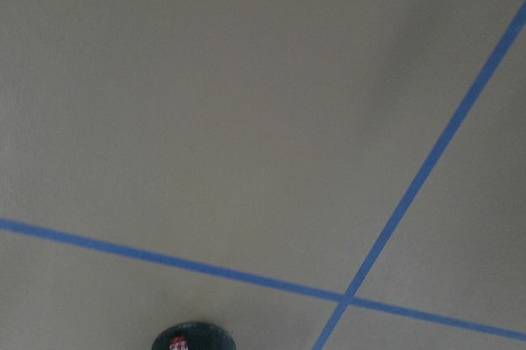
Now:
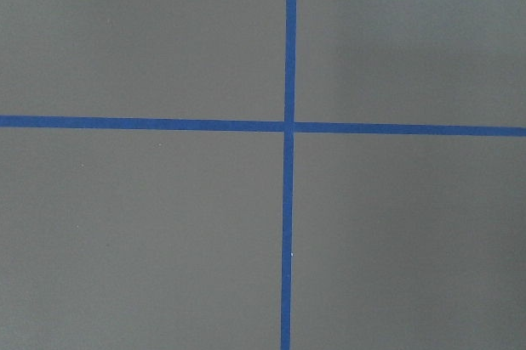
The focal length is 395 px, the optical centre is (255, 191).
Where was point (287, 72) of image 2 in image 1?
out of view
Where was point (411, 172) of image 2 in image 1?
out of view
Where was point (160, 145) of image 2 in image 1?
out of view
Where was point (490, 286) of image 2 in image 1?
out of view
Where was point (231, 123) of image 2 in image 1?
out of view
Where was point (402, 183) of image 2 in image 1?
out of view
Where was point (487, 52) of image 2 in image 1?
out of view
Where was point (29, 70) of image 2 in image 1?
out of view
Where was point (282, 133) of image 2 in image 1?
out of view
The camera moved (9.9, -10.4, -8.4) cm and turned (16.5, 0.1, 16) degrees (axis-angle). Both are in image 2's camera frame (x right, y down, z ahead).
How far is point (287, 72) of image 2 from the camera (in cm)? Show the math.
In image 1: out of view, so can't triangulate
Depth ≈ 39.0 cm
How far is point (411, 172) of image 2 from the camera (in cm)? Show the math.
In image 1: out of view, so can't triangulate
Depth ≈ 42.4 cm
